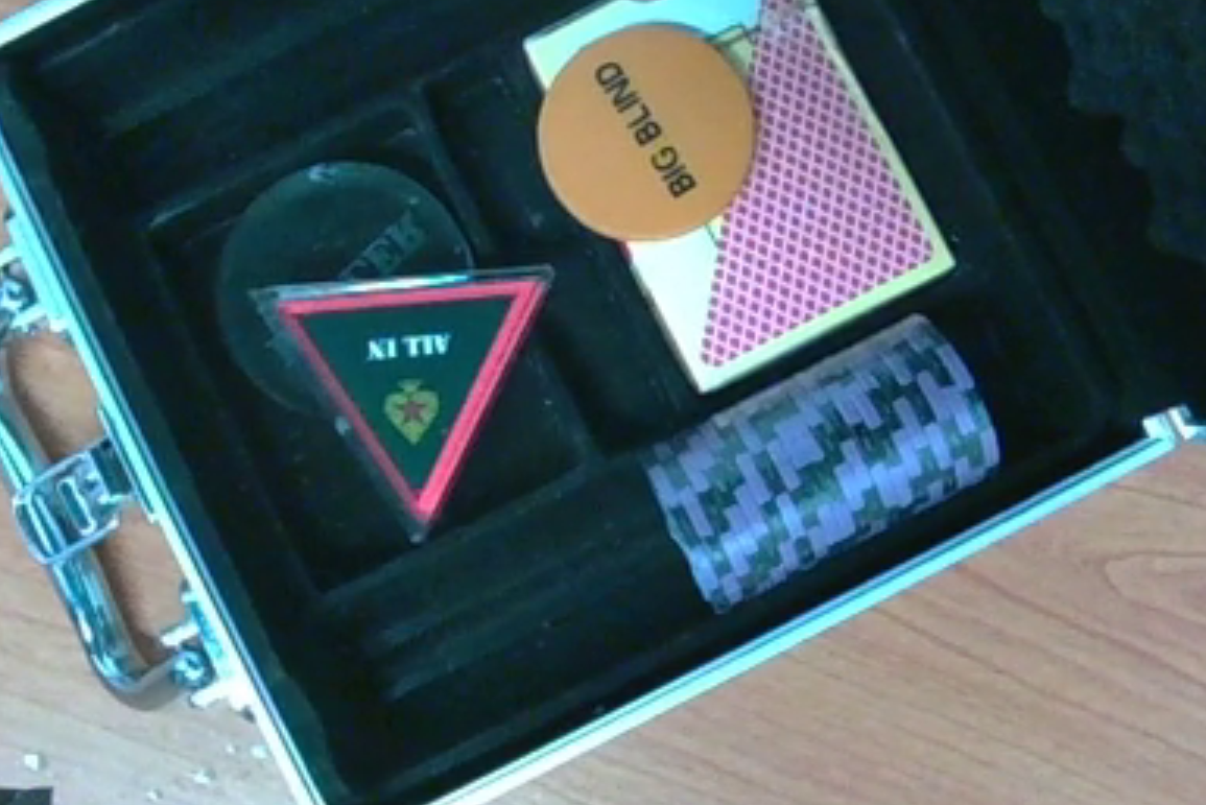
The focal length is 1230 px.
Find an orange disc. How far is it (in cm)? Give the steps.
Location: (637, 145)
Endpoints: (543, 169), (754, 98)
Apparent size = √((754 - 543)² + (169 - 98)²) = 223 px
Physical size ≈ 5.0 cm
Distance = focal length · physical size / apparent size = 1230 · 5.0 / 223 = 27.6 cm
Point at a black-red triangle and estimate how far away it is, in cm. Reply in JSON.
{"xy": [415, 380], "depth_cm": 28.3}
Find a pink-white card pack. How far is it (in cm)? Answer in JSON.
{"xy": [803, 208], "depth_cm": 27.6}
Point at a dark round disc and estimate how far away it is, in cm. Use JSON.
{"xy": [333, 239], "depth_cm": 29.2}
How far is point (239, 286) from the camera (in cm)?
29.2
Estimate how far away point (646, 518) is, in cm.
28.3
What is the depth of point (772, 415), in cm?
26.1
